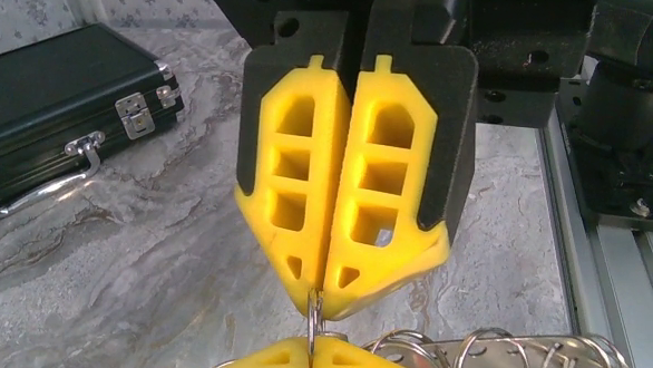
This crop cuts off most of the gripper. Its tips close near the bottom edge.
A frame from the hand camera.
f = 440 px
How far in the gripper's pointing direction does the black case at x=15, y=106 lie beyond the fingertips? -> Approximately 30.7cm.
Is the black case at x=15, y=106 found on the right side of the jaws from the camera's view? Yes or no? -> no
